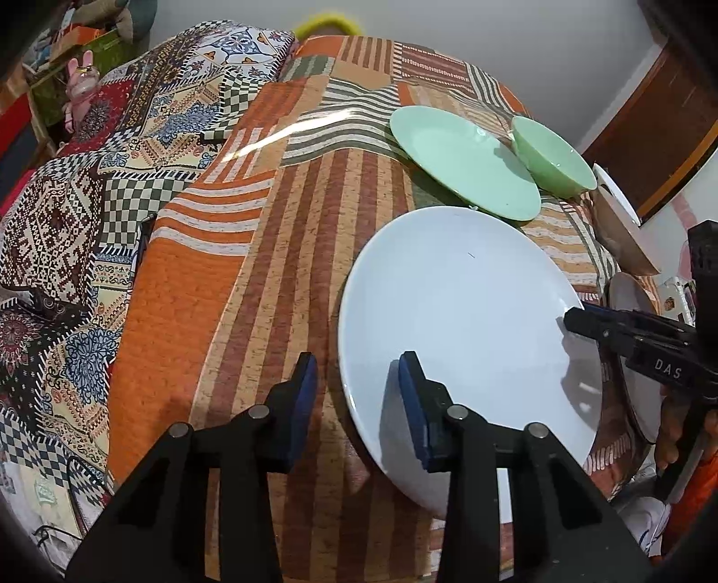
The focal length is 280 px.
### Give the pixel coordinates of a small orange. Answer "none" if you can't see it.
none

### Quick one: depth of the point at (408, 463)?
9.1 cm.

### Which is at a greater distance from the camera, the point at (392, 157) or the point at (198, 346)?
The point at (392, 157).

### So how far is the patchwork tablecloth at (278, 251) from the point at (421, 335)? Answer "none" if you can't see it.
10.7 cm.

